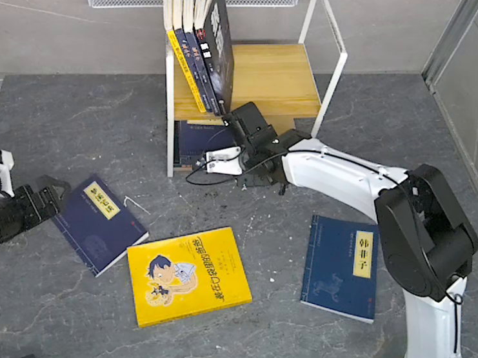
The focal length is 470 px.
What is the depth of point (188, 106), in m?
0.886
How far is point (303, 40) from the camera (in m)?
1.010
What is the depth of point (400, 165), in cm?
106.4
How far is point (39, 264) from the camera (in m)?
0.910
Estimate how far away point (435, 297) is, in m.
0.537
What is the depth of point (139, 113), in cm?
115.8
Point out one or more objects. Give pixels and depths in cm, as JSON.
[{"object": "black book white characters", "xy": [213, 33], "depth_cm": 80.2}, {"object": "yellow cartoon book", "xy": [172, 280], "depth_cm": 87.4}]
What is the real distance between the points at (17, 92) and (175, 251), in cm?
60.2
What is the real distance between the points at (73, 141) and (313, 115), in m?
0.552
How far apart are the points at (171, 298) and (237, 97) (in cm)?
39.1
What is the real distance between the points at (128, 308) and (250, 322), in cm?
22.2
